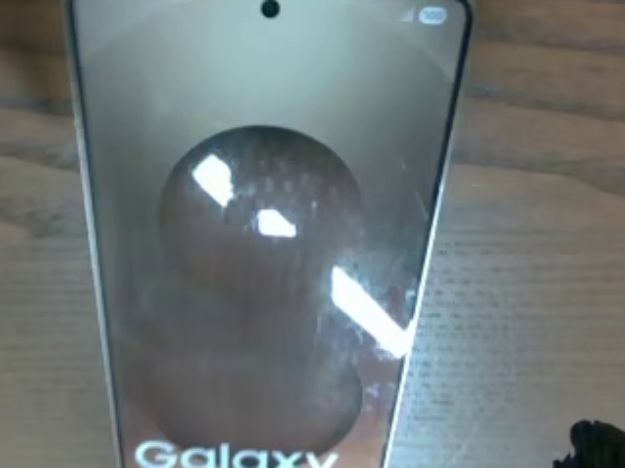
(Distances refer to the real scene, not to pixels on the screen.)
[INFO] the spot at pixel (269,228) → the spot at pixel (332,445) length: 7.2 centimetres
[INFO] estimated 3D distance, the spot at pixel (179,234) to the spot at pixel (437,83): 6.4 centimetres
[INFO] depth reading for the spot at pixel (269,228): 14.3 centimetres
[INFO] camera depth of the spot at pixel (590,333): 17.6 centimetres
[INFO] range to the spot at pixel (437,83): 12.7 centimetres
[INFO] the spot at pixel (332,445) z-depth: 17.9 centimetres
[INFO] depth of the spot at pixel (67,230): 14.8 centimetres
